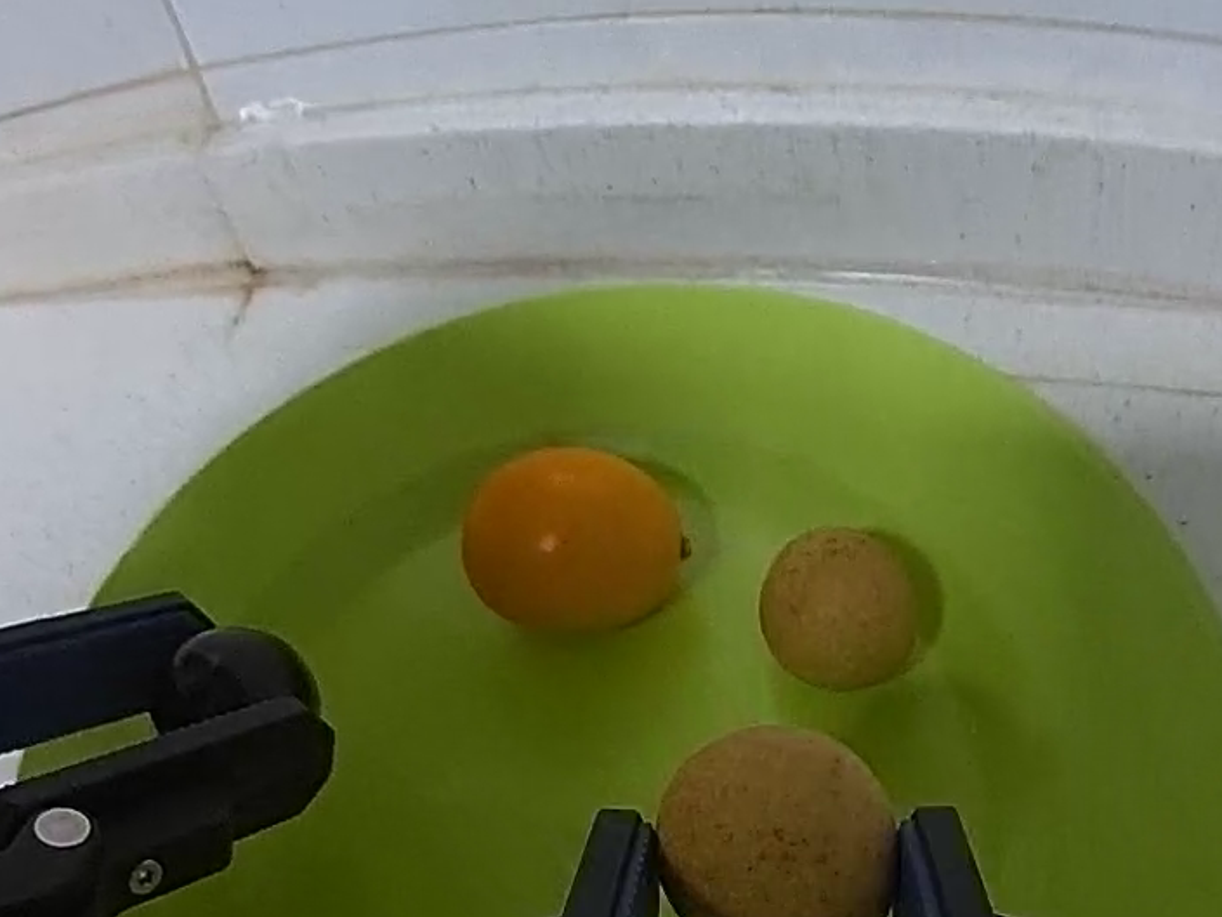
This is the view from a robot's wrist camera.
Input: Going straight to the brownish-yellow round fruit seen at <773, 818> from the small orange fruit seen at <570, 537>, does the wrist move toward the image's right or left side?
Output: Right
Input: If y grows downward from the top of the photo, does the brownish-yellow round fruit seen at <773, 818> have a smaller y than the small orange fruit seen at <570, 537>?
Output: No
